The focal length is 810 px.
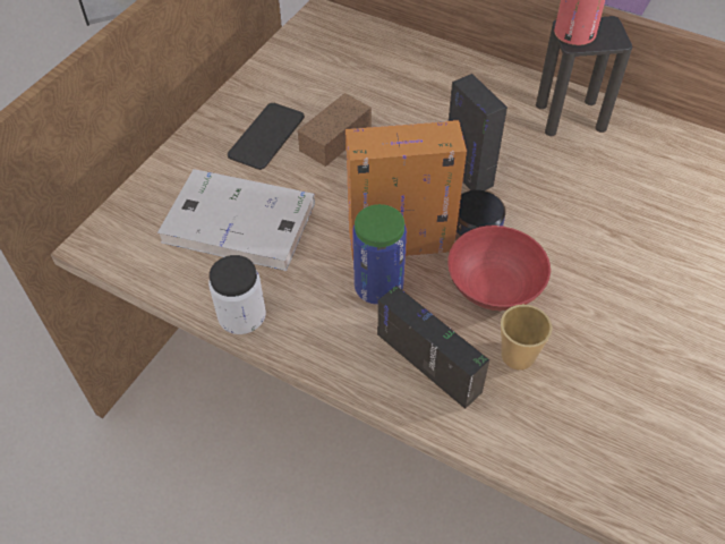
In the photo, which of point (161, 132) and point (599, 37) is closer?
point (599, 37)

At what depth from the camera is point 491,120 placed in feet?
4.001

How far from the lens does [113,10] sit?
2.708 metres

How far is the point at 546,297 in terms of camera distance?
121.8cm

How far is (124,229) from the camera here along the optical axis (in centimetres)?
130.6

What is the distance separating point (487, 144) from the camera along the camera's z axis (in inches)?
49.56

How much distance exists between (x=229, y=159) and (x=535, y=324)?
60.4 cm

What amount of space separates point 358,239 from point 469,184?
308 mm

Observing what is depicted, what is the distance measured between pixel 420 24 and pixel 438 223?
565mm

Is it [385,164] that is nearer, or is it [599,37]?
[385,164]

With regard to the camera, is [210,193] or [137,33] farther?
[137,33]

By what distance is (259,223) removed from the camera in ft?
4.189

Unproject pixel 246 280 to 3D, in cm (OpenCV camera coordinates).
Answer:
(-15.8, 1.2, 110.7)

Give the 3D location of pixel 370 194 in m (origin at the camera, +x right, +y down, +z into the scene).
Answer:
(0.012, -0.110, 1.147)

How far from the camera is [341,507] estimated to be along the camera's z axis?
168.5 centimetres

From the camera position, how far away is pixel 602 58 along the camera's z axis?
54.83 inches

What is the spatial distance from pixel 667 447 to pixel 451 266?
1.260 feet

